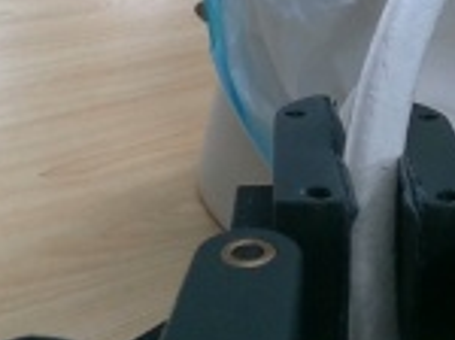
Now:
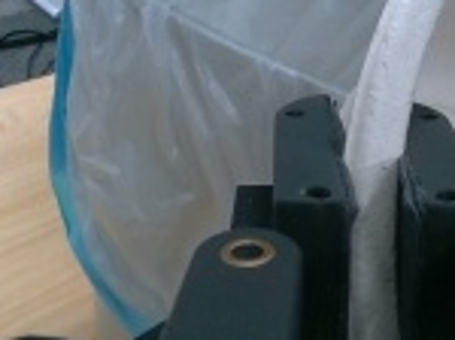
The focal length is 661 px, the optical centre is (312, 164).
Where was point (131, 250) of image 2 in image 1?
[282, 54]
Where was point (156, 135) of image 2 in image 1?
out of view
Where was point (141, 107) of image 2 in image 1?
out of view
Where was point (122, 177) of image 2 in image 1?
out of view
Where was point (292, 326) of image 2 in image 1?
on the gripper
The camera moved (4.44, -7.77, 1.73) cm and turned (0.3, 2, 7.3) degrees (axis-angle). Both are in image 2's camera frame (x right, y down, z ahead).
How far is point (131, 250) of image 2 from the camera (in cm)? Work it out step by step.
Same point in image 1: (282, 54)
Lens distortion: small
Without the rotation = (282, 54) rotated by (-0.3, -2, -7.3) degrees = (245, 63)
Shift in y = 63 - 250 = -187 px
Pixels from centre = 63 - 164 = -101 px
Depth = (focal length × move down - pixels from centre × move ahead) / shift = (661 × (-7.77) - (-101) × 1.73) / (-187) = (-5135.97 - (-174.73)) / (-187) = -4961.24 / (-187) = 26.5 cm
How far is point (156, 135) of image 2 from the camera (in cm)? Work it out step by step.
Same point in image 1: out of view, so can't triangulate
Estimated depth ≈ 23.7 cm
